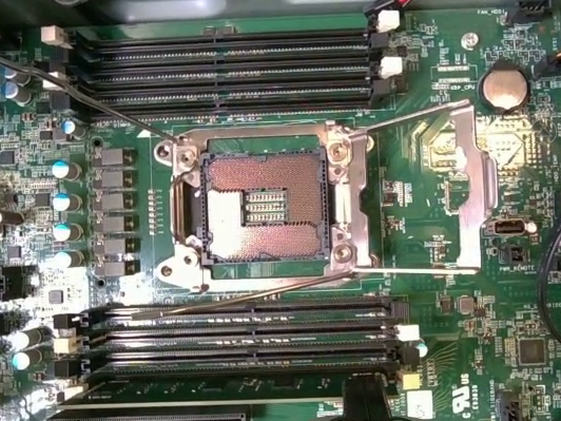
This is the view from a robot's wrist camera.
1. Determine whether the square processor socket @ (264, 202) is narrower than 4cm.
No
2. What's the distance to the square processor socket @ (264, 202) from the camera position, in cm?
19.4cm
